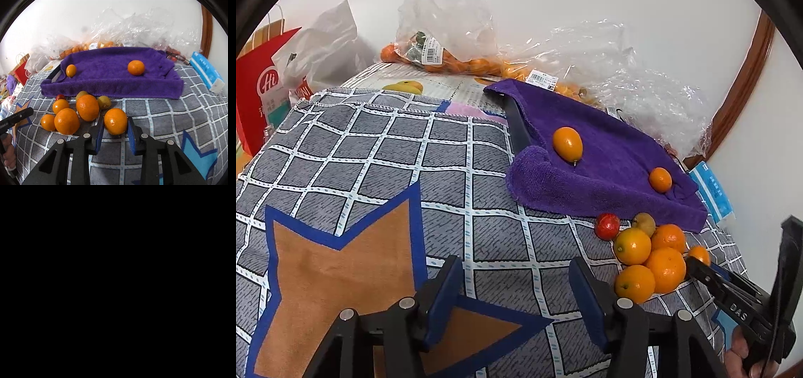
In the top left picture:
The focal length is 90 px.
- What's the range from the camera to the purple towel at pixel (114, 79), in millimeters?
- It's about 145 millimeters away.
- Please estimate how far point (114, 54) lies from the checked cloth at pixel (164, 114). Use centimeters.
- My estimate is 26.1 centimeters.
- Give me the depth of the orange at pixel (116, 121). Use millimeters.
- The orange at pixel (116, 121) sits about 101 millimeters away.
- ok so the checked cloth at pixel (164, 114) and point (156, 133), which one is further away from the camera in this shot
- The checked cloth at pixel (164, 114) is the more distant one.
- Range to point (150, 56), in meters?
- Its depth is about 0.255 meters.
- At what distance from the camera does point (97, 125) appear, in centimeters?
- 9.3 centimeters, roughly.
